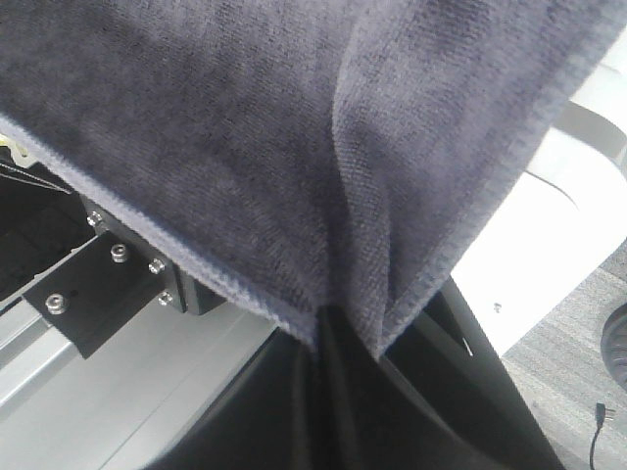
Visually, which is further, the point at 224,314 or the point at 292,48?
the point at 224,314

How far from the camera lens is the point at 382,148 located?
5.77 inches

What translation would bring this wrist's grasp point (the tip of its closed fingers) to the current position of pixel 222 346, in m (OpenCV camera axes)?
(-0.067, 0.063, 0.241)

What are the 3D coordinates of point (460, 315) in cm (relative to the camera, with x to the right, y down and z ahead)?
(9.1, 6.1, 30.5)

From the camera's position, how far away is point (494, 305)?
0.45 m

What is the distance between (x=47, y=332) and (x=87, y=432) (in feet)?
0.31

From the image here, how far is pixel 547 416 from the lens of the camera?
1.37m

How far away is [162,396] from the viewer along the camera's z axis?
0.34 m

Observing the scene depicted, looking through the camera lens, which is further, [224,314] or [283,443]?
[224,314]

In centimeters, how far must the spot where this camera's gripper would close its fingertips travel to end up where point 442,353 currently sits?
17.6

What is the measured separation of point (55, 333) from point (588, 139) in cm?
34.8

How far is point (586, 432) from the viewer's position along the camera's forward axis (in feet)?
4.29

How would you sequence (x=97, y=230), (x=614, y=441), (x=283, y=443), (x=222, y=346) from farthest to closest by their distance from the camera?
(x=614, y=441) → (x=222, y=346) → (x=97, y=230) → (x=283, y=443)

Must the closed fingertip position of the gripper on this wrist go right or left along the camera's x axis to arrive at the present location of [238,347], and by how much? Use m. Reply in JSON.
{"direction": "left", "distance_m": 0.056}

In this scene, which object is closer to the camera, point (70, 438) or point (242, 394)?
point (242, 394)

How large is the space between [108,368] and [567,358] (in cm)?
114.3

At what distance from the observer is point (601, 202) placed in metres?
0.34

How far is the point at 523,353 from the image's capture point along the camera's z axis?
4.114ft

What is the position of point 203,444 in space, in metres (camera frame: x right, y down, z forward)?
(-0.015, 0.030, 0.065)

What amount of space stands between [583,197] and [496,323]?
17.1cm

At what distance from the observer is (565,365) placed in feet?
3.92

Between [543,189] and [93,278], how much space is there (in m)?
0.30

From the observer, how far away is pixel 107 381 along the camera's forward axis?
33.5cm

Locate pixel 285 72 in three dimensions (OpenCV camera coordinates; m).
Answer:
(-0.009, -0.049, 0.165)

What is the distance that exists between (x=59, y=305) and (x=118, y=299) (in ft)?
0.09

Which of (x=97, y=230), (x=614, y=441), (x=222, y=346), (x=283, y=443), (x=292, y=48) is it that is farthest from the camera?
(x=614, y=441)

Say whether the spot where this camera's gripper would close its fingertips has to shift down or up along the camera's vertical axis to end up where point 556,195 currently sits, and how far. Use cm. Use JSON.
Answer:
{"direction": "up", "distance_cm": 4.7}
